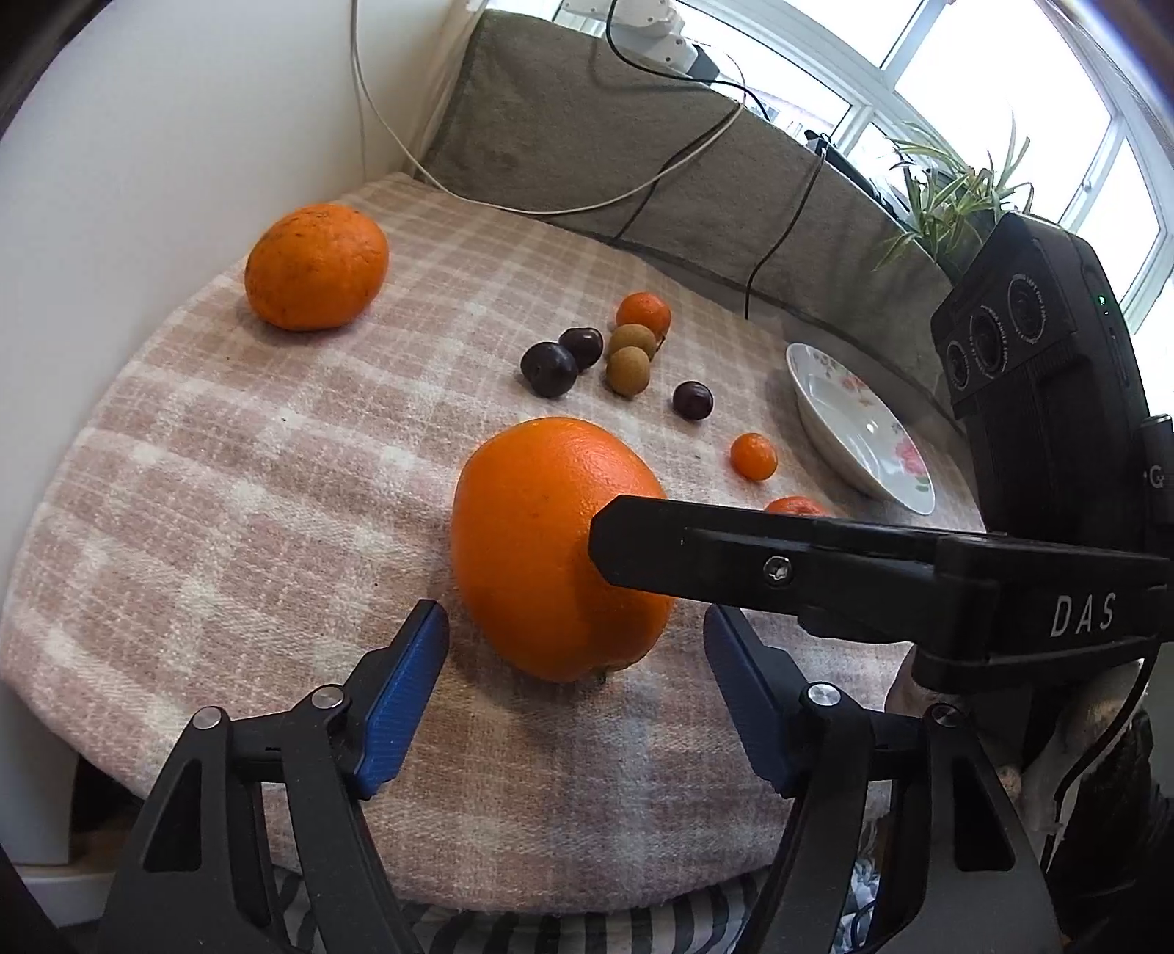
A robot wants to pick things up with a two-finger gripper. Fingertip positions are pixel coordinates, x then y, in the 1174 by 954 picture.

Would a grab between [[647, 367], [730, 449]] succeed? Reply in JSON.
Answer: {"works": false, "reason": "blocked"}

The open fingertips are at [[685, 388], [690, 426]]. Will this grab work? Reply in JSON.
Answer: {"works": true}

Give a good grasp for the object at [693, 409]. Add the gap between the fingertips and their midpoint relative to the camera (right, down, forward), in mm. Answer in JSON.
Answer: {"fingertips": [[670, 383], [711, 430]], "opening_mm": 39, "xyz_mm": [65, -48, 254]}

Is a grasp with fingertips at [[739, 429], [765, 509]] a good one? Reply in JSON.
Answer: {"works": true}

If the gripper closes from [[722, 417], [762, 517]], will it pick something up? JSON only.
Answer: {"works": true}

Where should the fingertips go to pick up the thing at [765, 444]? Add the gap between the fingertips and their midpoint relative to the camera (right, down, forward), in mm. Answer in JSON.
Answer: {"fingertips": [[722, 439], [772, 489]], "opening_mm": 40, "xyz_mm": [95, -13, 242]}

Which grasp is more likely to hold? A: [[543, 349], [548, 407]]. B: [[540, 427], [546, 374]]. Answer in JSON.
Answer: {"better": "A", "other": "finger_hits_object"}

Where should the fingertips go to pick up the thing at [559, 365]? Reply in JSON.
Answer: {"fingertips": [[515, 331], [586, 428]]}

